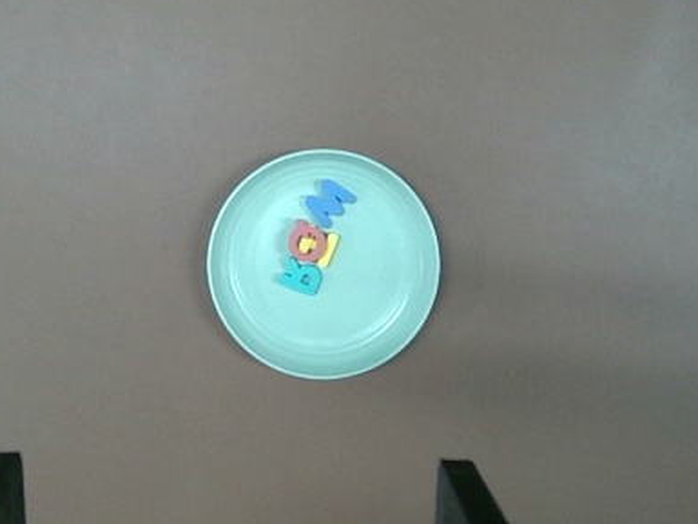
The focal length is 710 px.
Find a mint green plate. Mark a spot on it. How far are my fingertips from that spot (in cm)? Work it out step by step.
Where the fingertips would meet: pixel (231, 494), depth ~ 16.4 cm
Mint green plate: pixel (339, 330), depth ~ 62.6 cm
Forward = object depth - fingertip depth = 62.6 - 16.4 = 46.2 cm
Right of the fingertips ~ 6.7 cm
Down from the fingertips ~ 2.9 cm
Distance = sqrt(forward**2 + right**2 + down**2) = sqrt(46.2**2 + 6.7**2 + 2.9**2) = 46.8 cm
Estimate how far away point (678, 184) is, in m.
0.61
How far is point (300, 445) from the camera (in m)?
0.65
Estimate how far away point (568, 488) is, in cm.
63.8
